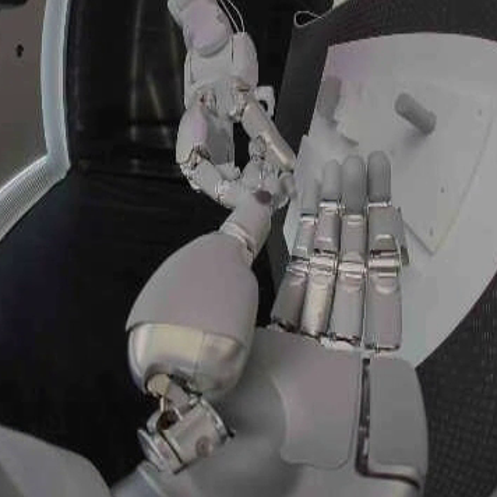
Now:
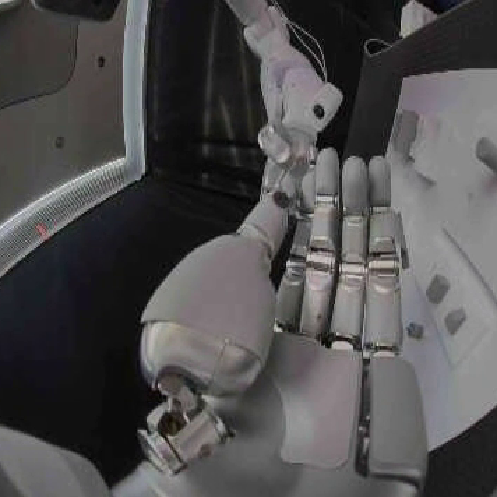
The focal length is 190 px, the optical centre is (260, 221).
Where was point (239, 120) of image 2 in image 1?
[166, 98]
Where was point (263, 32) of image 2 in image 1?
[187, 2]
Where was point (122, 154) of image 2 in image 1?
[43, 151]
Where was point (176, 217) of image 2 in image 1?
[107, 210]
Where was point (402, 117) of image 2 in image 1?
[326, 84]
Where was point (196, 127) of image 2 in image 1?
[121, 110]
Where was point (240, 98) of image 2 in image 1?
[167, 74]
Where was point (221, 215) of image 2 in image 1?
[155, 202]
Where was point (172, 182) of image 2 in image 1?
[100, 173]
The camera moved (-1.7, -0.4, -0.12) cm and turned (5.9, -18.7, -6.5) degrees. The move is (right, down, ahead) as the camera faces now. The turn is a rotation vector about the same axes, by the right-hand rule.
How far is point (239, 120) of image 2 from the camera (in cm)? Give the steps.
Same point in image 1: (166, 98)
Lens distortion: too large to triangulate
Estimated depth: about 132.7 cm
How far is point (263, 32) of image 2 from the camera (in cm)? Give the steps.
Same point in image 1: (187, 2)
Lens distortion: too large to triangulate
Estimated depth: about 36.6 cm
